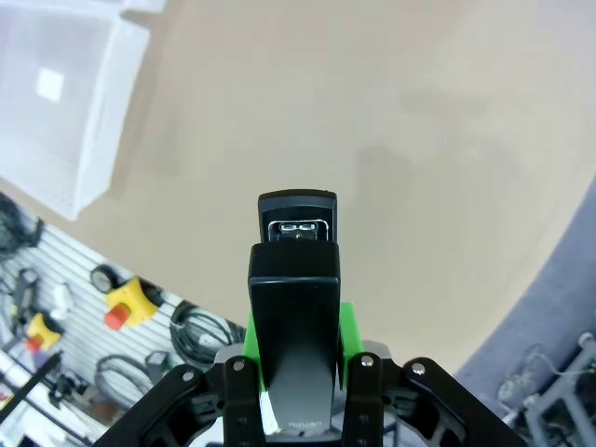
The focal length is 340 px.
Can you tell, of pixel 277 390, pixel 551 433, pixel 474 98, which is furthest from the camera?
pixel 551 433

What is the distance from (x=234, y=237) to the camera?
36.5 centimetres

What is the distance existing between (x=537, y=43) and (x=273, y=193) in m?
0.322

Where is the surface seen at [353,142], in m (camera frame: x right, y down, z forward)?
(0.052, -0.082, 0.310)

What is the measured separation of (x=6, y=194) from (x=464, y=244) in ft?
2.139

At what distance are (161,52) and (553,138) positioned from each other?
417 mm

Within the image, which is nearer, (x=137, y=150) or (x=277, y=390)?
(x=277, y=390)

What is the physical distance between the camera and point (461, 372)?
1488 mm

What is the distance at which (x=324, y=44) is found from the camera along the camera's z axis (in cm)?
27.7

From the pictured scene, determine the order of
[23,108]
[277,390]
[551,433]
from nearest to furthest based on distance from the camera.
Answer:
1. [277,390]
2. [23,108]
3. [551,433]

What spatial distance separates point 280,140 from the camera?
1.043 feet

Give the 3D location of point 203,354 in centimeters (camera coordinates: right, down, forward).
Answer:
(-17.7, 23.1, 58.5)

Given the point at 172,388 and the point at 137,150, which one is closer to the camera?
the point at 172,388

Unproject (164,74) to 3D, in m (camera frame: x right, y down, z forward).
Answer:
(-0.138, -0.159, 0.304)

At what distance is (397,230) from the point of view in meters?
0.338

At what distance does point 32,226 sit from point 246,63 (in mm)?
613

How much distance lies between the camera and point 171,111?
12.55 inches

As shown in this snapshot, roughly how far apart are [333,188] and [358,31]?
0.154 meters

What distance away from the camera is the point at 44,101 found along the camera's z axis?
0.326 metres

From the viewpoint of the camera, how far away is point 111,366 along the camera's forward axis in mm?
683

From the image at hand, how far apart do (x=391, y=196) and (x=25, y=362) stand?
104.9 cm

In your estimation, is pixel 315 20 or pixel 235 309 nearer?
pixel 315 20

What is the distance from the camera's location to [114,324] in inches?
19.63
